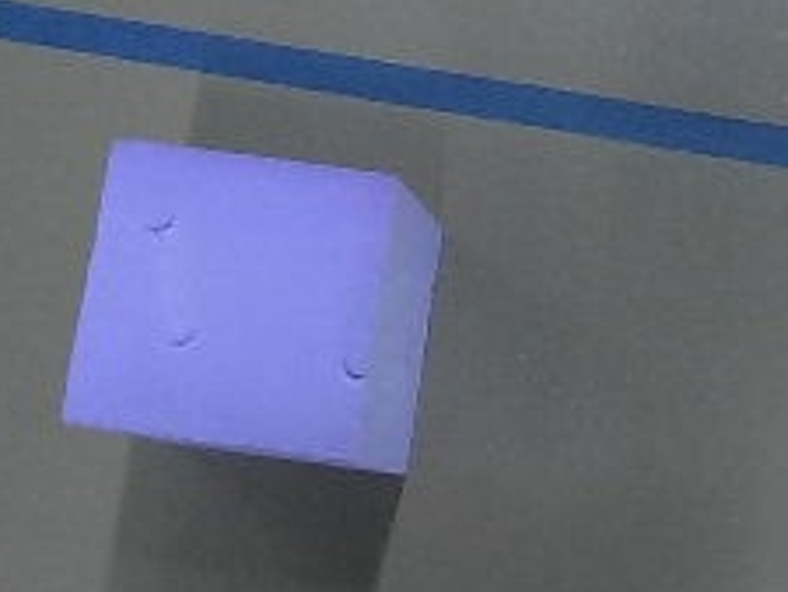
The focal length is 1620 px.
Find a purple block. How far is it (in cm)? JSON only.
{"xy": [257, 299], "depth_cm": 33.2}
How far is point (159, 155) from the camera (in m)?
0.337
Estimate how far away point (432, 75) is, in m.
0.399
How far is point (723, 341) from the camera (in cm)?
38.8
